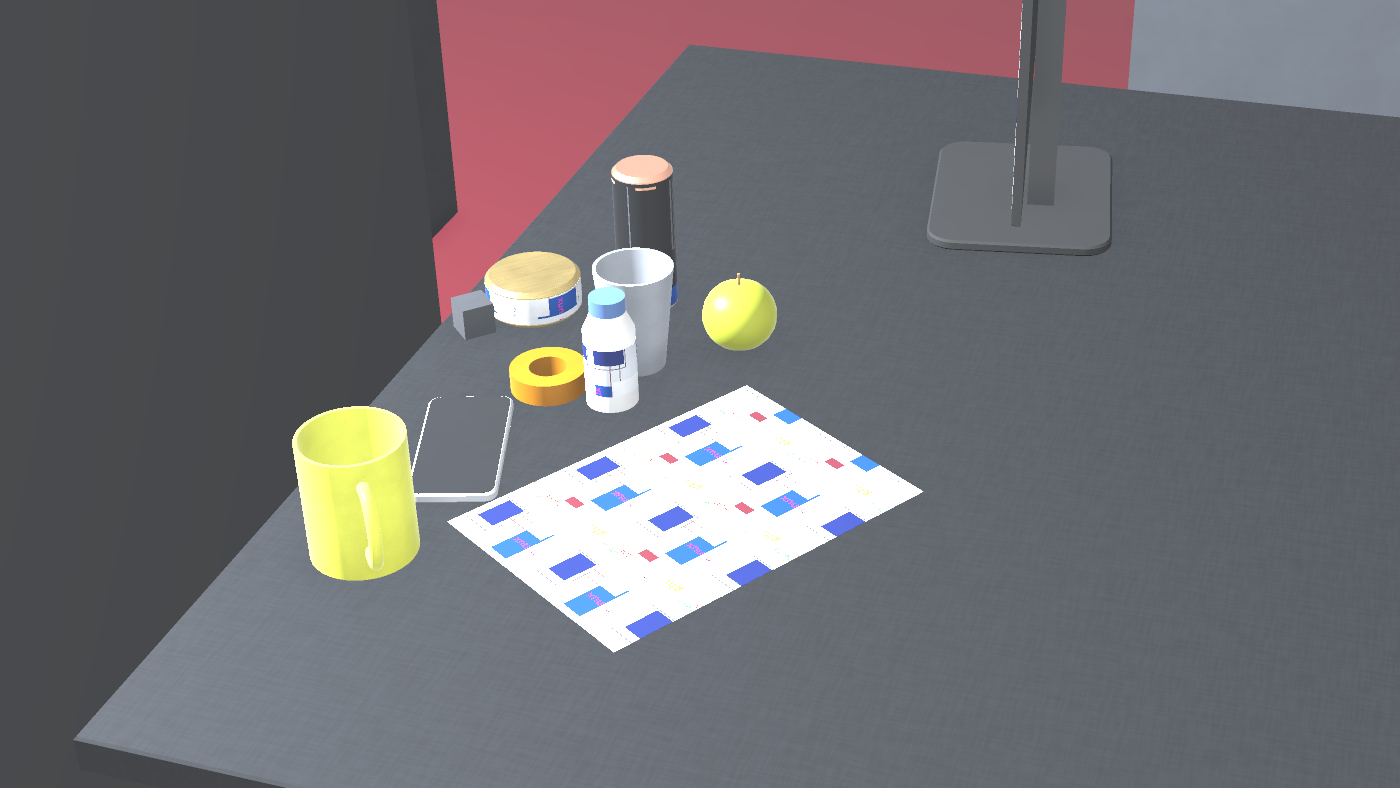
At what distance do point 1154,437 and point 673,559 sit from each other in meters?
0.407

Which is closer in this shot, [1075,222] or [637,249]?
[637,249]

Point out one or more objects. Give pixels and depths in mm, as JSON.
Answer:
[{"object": "cup", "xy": [641, 298], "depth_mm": 1727}]

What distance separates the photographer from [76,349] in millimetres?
1963

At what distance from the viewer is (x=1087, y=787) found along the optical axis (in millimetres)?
1331

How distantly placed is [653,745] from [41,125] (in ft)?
2.853

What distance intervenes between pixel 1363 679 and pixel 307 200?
4.409 ft

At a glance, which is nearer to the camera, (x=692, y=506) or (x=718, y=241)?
(x=692, y=506)

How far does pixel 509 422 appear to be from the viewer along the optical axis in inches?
67.23

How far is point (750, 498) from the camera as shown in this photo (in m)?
1.616

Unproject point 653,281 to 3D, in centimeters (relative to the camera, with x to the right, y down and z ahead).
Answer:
(-3.8, -9.2, 172.4)

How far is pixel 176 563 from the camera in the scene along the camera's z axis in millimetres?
2190

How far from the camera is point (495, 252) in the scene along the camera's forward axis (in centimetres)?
350.4

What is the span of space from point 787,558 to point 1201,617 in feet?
0.976

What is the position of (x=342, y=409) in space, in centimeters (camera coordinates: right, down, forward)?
(-26.4, 1.1, 155.7)

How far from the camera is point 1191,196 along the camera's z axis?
79.92 inches

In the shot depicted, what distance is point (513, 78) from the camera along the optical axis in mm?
4128

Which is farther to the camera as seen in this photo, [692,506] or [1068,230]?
[1068,230]
